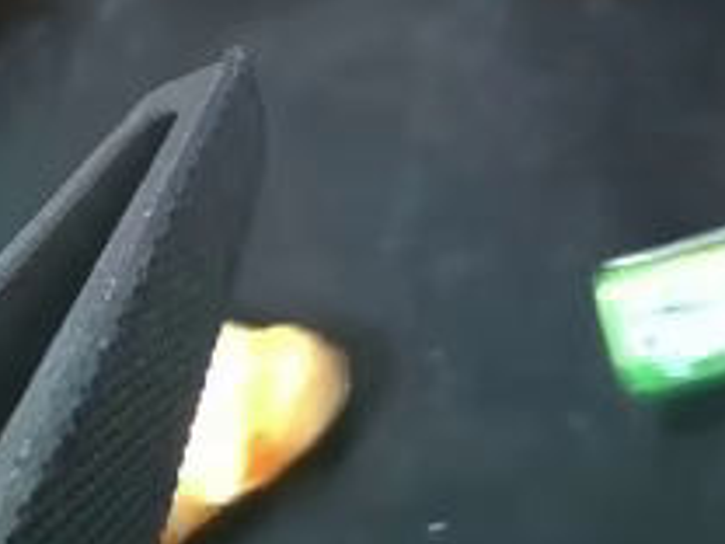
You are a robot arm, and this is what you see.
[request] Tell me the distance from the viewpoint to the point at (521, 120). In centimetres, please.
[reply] 26.0 cm
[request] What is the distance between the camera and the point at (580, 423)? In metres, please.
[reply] 0.252 m
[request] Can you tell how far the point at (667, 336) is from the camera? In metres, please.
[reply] 0.224 m
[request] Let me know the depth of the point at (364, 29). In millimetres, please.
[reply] 277 mm
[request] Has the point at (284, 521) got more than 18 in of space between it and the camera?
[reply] No
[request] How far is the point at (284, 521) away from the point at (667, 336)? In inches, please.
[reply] 4.2 in
